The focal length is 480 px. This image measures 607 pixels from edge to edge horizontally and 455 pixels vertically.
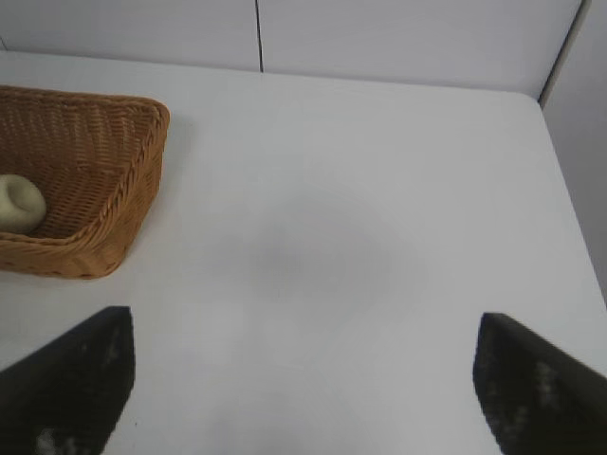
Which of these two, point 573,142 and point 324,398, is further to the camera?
point 573,142

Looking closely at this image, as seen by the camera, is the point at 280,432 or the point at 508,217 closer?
the point at 280,432

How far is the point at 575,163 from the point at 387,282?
1.181 feet

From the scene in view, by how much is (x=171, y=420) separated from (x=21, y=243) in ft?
0.561

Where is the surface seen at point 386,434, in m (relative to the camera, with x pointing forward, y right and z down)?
(0.343, 0.056, 0.152)

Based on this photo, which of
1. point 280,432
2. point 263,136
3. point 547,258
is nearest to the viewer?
point 280,432

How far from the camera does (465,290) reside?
0.427m

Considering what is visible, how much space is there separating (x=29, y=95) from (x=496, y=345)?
514 millimetres

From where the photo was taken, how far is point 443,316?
1.342 ft

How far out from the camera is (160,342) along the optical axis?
392 mm

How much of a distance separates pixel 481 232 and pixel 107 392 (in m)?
0.426

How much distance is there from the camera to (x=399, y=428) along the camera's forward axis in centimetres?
34.5

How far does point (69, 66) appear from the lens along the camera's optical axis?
2.244 feet

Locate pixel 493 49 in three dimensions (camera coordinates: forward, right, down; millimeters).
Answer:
(613, 234, -209)

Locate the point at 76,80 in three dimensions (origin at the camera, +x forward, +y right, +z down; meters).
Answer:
(0.660, -0.310, -0.184)

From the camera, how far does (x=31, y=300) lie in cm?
41.6

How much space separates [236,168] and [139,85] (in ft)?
0.721

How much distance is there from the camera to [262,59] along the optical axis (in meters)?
0.669

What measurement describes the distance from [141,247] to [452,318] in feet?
0.942

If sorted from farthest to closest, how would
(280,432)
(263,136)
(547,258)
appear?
1. (263,136)
2. (547,258)
3. (280,432)

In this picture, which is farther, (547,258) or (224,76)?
(224,76)

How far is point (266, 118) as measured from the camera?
0.603 meters

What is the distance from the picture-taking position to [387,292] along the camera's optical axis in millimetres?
426
